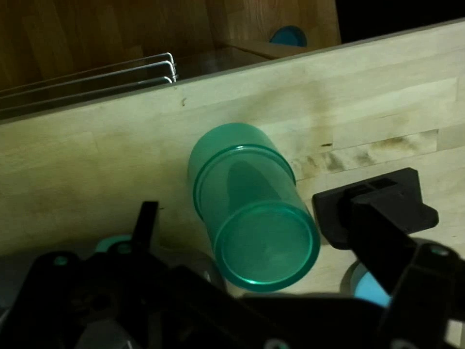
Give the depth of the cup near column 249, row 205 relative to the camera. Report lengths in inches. ~8.7 in
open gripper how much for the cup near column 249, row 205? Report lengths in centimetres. ~6.6 cm
